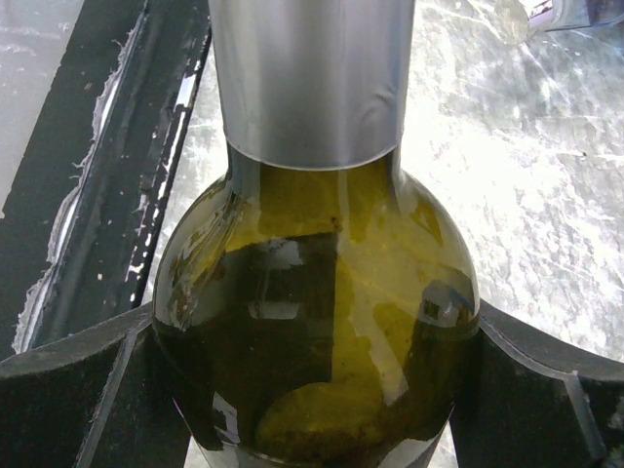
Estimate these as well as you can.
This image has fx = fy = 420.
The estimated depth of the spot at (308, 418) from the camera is 2.8 inches.
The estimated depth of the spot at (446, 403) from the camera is 3.6 inches.
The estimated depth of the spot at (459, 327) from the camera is 3.2 inches.
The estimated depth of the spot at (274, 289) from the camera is 2.8 inches.
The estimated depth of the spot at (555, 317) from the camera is 11.1 inches.
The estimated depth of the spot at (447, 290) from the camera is 3.0 inches.
